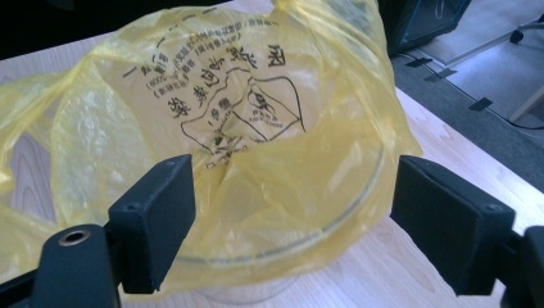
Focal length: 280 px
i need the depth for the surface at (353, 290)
I'd estimate 246 mm.

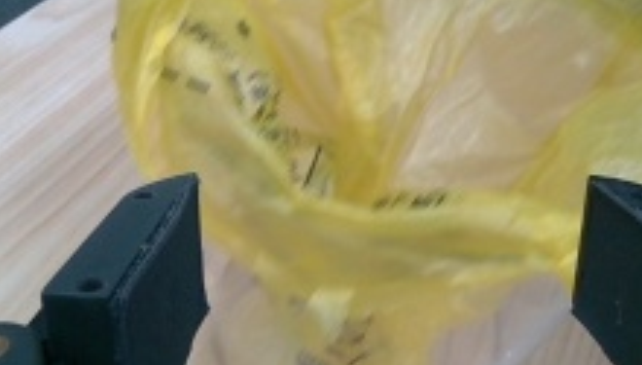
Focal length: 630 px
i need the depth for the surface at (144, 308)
I'd estimate 75 mm.

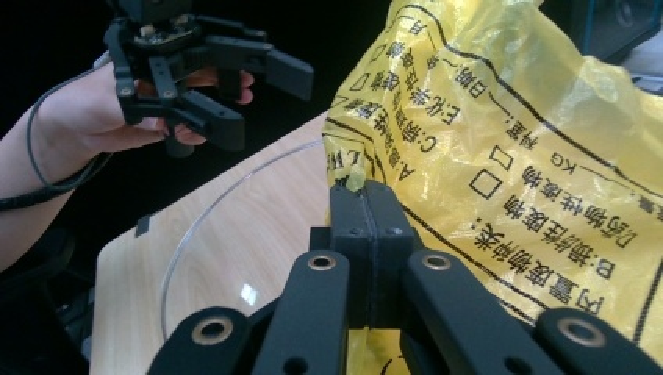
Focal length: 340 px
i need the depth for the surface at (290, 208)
I'd estimate 449 mm.

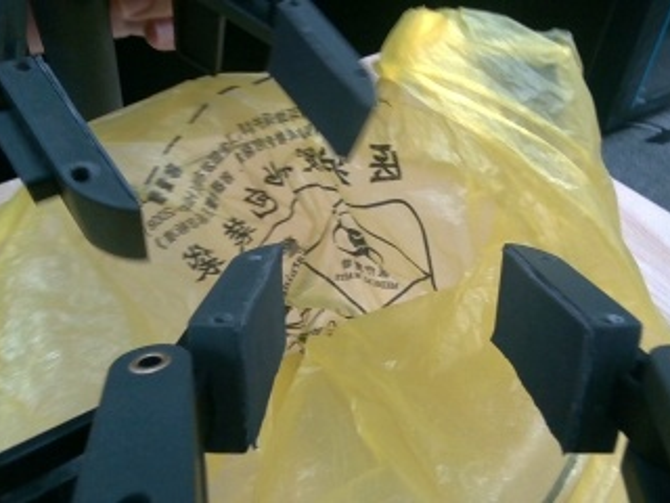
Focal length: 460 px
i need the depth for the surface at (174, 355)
I'd estimate 67 mm.

